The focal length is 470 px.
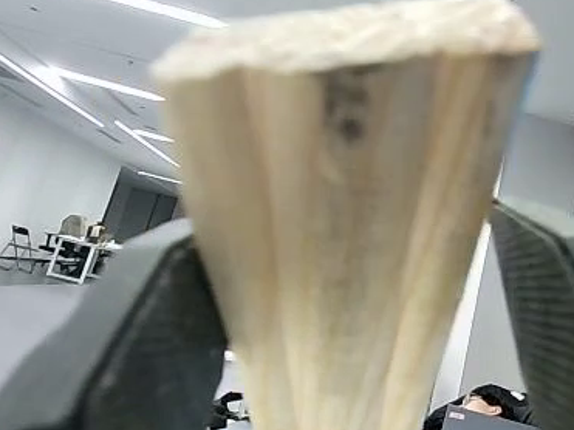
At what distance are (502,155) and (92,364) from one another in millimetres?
58

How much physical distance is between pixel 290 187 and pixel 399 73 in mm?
20

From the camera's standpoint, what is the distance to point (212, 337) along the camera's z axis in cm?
8.0

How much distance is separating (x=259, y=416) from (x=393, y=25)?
0.077m

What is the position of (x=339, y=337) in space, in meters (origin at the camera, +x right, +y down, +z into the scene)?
(0.009, 0.020, 0.078)

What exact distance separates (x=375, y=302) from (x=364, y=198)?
0.79 inches

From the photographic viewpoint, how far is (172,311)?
69 mm

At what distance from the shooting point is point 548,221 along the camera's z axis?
70 millimetres

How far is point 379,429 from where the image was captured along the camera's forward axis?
0.093m

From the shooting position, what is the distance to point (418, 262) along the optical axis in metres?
0.070

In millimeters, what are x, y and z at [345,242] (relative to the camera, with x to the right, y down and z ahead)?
(9, 4, 66)

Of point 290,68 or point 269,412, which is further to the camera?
point 269,412

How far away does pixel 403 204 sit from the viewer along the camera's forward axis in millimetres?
63

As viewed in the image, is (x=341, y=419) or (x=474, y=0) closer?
(x=474, y=0)

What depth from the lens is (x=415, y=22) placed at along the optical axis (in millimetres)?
58

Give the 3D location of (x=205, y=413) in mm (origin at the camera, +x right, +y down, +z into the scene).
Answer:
(-13, 32, 79)

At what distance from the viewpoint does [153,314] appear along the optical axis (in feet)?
0.213

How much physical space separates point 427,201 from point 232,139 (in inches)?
1.09

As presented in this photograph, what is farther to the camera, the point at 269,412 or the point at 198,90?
the point at 269,412

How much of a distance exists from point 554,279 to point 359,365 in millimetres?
36

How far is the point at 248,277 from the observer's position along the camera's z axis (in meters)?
0.074
